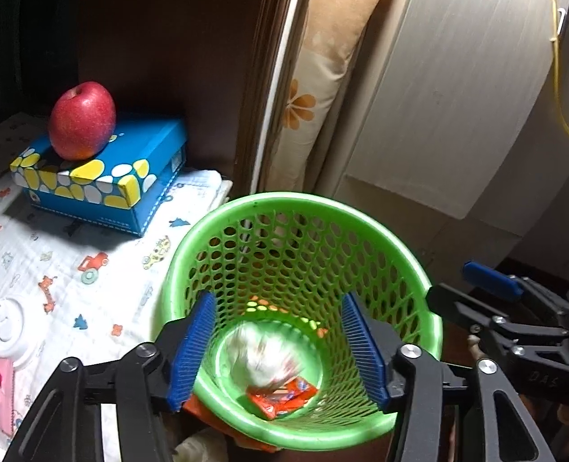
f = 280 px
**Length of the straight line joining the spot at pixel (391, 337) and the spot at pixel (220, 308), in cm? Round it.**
I get 33 cm.

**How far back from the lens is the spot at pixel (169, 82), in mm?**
The camera is 310 mm from the spot at pixel (169, 82).

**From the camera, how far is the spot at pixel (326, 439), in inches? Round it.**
Estimated at 6 in.

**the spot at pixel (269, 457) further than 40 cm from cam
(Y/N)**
Y

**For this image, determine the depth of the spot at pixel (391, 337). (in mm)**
Around 87 mm.

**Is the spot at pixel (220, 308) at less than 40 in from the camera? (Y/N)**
Y

